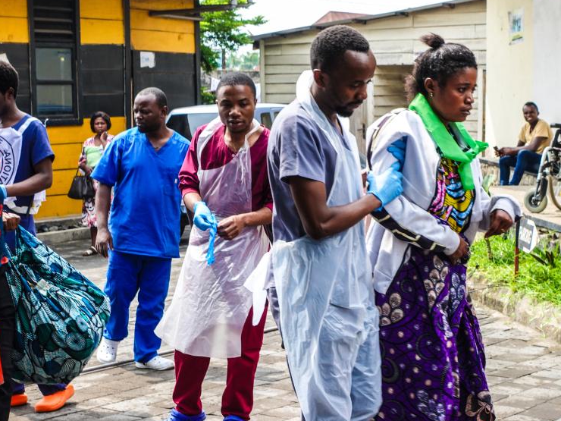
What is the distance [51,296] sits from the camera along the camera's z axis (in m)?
4.22

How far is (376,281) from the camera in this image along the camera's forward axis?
12.6 feet

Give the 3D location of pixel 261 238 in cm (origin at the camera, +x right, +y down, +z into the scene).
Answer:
(-10, 14, 498)

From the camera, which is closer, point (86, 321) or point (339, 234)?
point (339, 234)

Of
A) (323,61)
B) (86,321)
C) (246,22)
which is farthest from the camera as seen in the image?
(246,22)

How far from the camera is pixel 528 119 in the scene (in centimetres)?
1360

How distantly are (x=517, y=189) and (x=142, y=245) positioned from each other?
25.3 ft

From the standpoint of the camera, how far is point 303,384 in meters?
3.55

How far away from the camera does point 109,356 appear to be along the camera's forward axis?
6375 mm

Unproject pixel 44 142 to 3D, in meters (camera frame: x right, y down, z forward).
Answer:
(-1.35, -0.39, 5.50)

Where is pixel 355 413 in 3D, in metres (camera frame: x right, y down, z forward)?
(0.28, 0.76, 3.63)

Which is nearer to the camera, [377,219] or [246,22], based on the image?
[377,219]

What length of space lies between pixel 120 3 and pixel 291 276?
39.4 ft

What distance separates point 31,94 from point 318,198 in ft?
36.0

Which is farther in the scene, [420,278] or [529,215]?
[529,215]

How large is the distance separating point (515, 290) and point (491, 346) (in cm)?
113

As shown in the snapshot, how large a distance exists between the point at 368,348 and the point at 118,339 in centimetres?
305

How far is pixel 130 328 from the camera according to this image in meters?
7.59

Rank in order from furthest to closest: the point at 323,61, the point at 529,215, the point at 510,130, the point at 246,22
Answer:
the point at 246,22 > the point at 510,130 > the point at 529,215 > the point at 323,61

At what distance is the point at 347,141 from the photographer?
3721mm

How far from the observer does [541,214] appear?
404 inches

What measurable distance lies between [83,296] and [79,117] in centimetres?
1027

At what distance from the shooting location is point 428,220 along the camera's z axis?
372 centimetres
